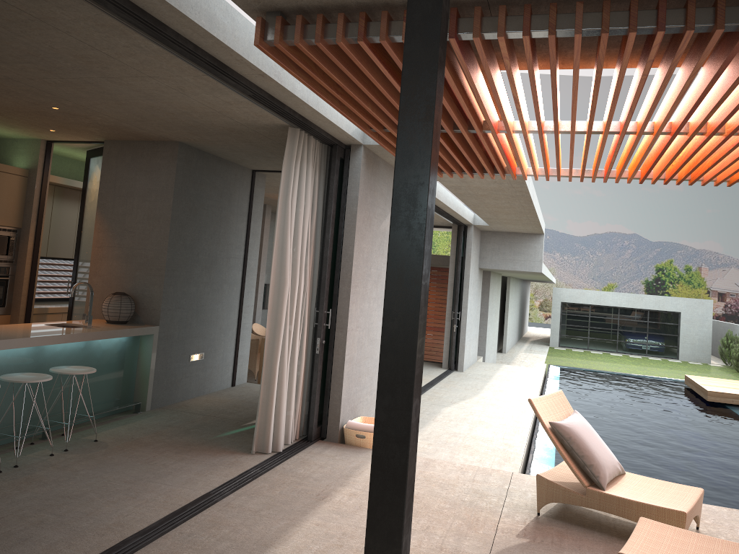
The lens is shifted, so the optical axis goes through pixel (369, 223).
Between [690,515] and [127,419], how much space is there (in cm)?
506

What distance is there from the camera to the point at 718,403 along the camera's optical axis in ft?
41.3

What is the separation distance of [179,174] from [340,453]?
3497 millimetres

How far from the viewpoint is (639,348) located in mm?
28894

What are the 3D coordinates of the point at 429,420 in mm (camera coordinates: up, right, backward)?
(-2760, 832, -8912)

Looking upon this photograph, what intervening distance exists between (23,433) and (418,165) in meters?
4.76

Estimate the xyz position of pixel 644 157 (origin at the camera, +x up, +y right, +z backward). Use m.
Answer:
(0.53, 2.21, -5.13)

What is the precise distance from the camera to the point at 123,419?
640cm

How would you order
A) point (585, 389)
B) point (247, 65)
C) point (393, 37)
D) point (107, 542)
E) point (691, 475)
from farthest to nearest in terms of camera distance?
1. point (585, 389)
2. point (691, 475)
3. point (247, 65)
4. point (107, 542)
5. point (393, 37)

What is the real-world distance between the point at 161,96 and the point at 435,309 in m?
14.5

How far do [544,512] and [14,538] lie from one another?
139 inches

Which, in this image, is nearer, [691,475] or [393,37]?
[393,37]

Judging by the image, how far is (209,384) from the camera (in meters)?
8.01

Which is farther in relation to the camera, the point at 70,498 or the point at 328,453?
the point at 328,453

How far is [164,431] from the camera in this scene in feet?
19.9

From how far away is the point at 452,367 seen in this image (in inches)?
550

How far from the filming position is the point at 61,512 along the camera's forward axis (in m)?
4.01

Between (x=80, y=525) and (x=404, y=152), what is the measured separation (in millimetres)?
3252

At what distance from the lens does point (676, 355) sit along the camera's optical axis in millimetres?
28423

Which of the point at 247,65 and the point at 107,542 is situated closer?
the point at 107,542

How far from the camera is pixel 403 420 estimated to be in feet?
6.72

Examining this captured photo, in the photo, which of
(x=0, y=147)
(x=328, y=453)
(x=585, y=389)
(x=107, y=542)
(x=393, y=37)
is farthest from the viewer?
(x=585, y=389)

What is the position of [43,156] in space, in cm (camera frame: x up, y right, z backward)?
(82, -395, -773)
